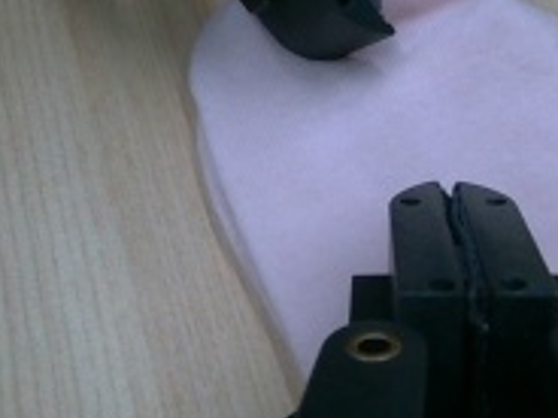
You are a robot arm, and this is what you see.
Operator: Work out how far the sock located at (538, 116) is from the camera's viewpoint. Measure in m. Just the number.
Robot: 0.112
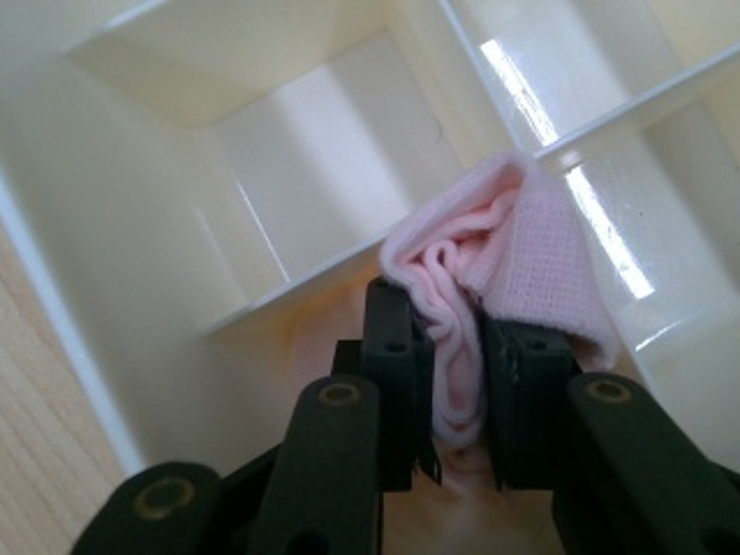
Operator: Work out how far the point at (232, 160) is from the camera's viewpoint. Measure in m. Just the number.
Robot: 0.137
